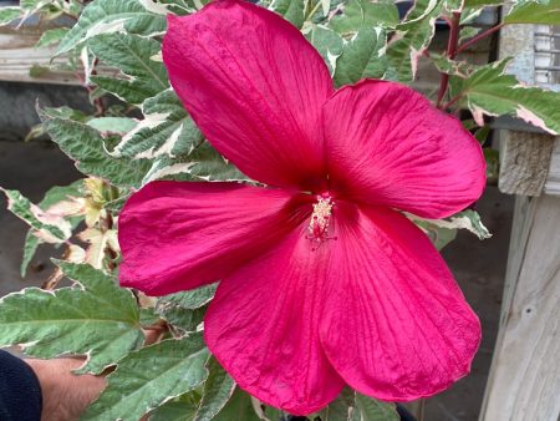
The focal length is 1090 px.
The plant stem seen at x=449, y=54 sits 67cm from the camera.
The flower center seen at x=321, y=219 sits 52cm from the camera.
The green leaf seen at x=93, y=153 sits 60cm from the camera.
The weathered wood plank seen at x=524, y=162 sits 65cm from the camera.
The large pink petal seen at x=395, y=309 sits 50cm from the camera.
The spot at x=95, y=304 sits 67cm from the camera.
